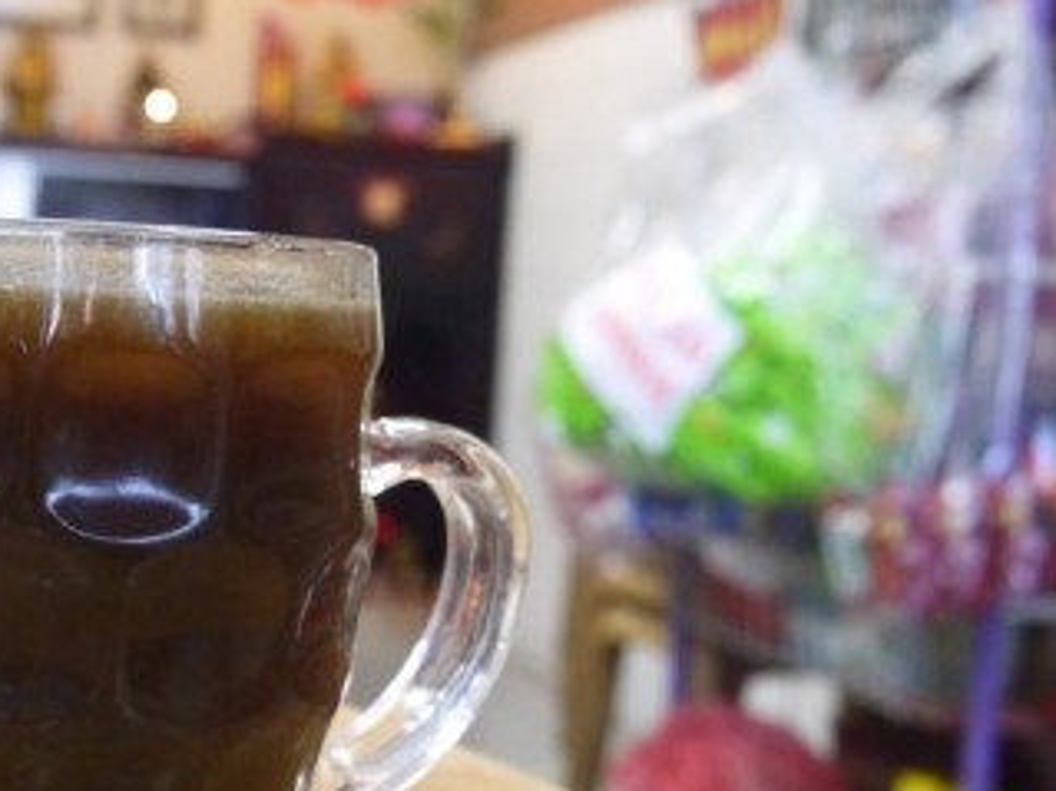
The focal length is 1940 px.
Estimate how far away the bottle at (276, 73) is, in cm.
577.0
